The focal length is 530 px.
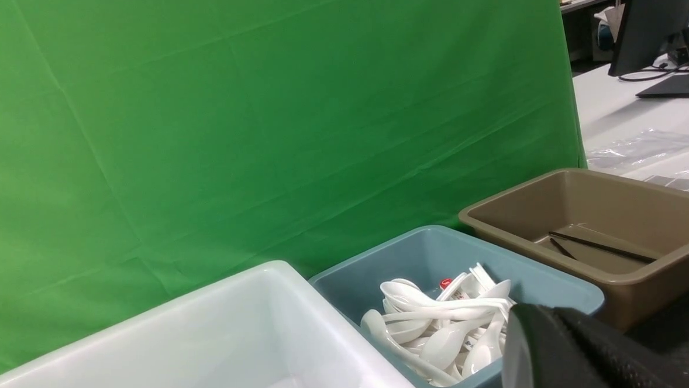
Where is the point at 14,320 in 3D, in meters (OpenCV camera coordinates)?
(-0.349, 0.135, 0.564)

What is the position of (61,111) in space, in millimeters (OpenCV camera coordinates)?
(-287, -84, 543)

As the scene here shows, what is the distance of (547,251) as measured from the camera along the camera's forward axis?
2.084ft

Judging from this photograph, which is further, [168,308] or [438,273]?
[438,273]

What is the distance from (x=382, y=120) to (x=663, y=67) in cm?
132.7

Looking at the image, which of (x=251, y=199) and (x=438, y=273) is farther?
(x=438, y=273)

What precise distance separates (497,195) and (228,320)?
0.449 metres

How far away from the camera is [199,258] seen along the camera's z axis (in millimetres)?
640

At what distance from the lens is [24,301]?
564 mm

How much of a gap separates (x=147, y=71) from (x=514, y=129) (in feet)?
1.798

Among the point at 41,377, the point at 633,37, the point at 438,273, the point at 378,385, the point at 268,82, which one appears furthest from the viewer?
the point at 633,37

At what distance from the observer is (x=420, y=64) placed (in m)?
0.729

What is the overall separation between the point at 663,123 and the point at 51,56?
4.000 feet

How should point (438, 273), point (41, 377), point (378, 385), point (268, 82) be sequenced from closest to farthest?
1. point (378, 385)
2. point (41, 377)
3. point (268, 82)
4. point (438, 273)

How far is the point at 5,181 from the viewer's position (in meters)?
0.534

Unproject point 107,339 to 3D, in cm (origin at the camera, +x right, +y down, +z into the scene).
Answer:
(-25.2, 15.4, 56.5)

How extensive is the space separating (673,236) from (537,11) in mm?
378

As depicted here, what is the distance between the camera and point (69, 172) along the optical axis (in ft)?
1.833

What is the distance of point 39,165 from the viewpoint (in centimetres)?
54.5

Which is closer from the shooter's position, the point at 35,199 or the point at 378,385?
the point at 378,385

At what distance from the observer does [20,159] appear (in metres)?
0.536

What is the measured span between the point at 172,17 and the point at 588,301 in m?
0.524

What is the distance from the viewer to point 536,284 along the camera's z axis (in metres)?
0.609
